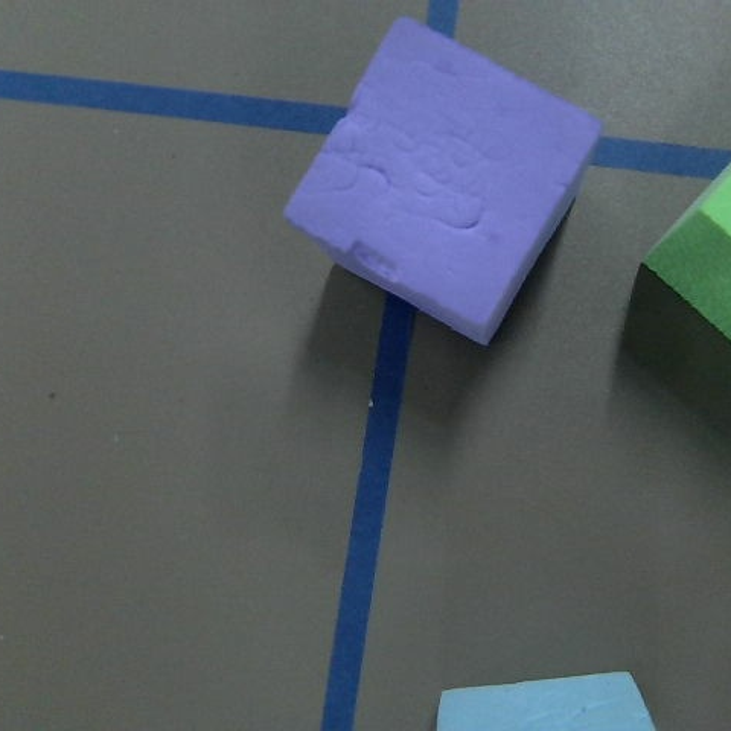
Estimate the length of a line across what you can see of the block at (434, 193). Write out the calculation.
Real size ~ 6.2 cm
Endpoints: (382, 286), (504, 70)
Size in pixels = sqrt((504 - 382)**2 + (286 - 70)**2) = 248 px
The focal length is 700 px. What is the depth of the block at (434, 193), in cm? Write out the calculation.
Distance from the camera = focal length * real size / size in pixels = 700 * 6.2 / 248 = 17.5 cm
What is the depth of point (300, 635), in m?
0.22
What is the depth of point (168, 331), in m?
0.23
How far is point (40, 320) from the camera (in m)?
0.23
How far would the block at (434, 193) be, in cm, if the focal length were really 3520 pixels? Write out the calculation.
Distance from the camera = focal length * real size / size in pixels = 3520 * 6.2 / 248 = 88.0 cm
